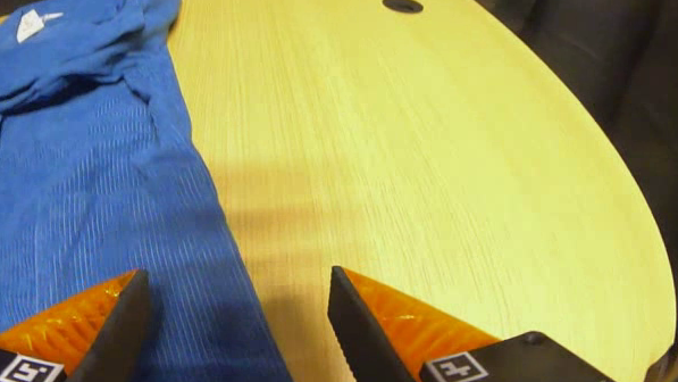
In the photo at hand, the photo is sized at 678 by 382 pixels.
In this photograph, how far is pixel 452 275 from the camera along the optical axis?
21.5 cm

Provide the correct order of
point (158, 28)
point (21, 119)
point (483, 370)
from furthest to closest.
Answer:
1. point (158, 28)
2. point (21, 119)
3. point (483, 370)

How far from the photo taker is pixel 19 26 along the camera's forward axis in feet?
1.041

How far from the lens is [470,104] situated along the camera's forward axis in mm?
310

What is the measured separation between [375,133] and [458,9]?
31.1cm

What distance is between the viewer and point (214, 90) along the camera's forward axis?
28.6cm

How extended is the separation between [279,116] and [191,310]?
6.93 inches

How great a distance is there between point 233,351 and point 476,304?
142 mm

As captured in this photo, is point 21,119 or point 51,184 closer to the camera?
point 51,184

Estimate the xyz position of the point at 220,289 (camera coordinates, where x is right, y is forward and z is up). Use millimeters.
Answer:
(-60, 184, -62)

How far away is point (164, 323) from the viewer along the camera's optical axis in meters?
0.165

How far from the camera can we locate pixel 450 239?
23.0 centimetres

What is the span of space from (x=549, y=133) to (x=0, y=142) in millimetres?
495

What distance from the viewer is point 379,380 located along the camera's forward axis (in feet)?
0.327

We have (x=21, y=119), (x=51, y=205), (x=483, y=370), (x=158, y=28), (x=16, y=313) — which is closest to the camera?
(x=483, y=370)

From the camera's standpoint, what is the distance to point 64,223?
18.4 cm

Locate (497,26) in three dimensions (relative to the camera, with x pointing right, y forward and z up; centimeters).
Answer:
(23.1, 41.4, 23.0)

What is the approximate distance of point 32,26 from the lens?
32.1cm

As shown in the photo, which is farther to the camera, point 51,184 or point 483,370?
point 51,184

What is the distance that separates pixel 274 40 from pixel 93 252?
0.940 ft

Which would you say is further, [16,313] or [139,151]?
[139,151]

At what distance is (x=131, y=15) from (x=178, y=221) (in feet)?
0.762

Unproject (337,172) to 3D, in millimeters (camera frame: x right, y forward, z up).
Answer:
(-1, 250, 14)
